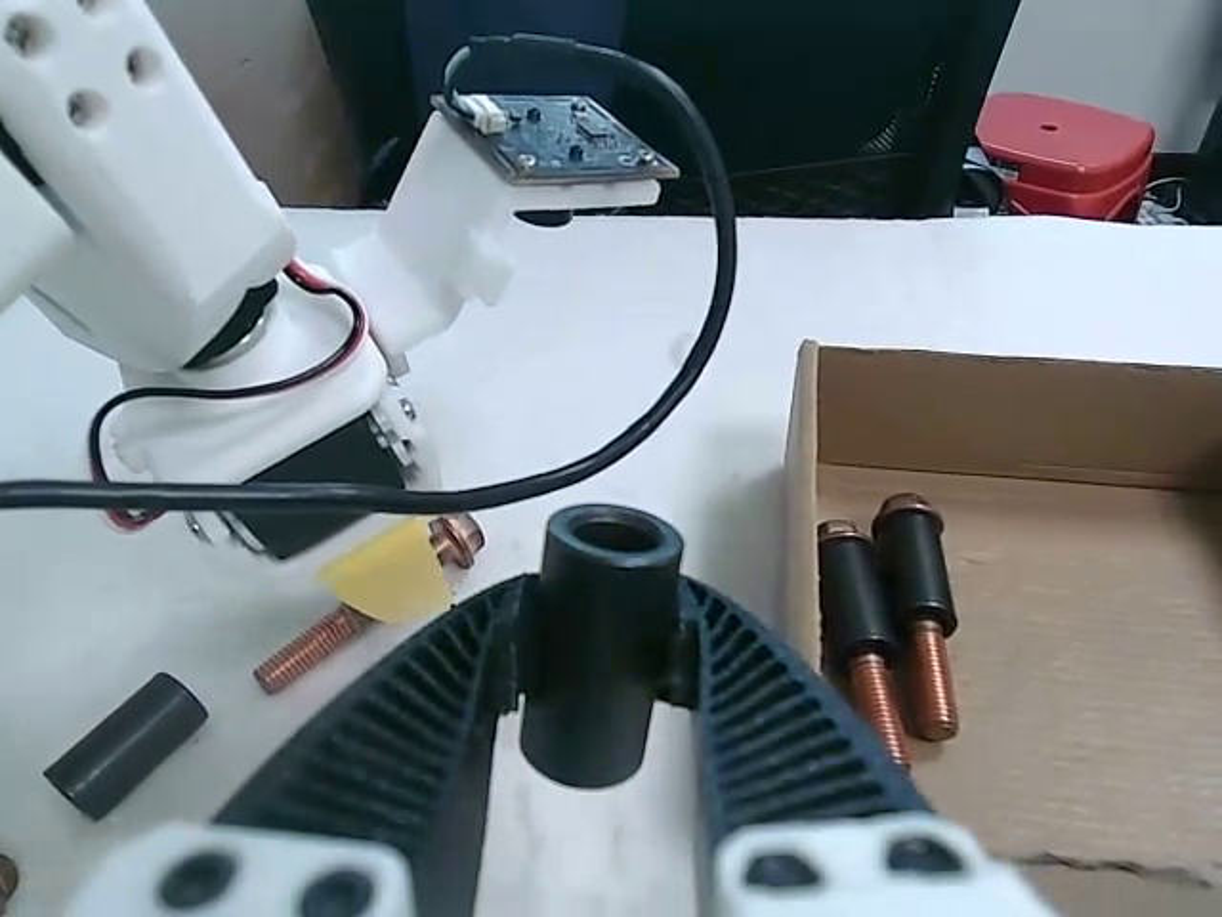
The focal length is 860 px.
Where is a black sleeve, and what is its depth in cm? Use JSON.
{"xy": [602, 661], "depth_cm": 12.6}
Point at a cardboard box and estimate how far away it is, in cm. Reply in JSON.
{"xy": [1070, 411], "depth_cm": 28.8}
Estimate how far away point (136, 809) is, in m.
0.22
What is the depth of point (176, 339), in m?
0.17
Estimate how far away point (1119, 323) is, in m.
0.40
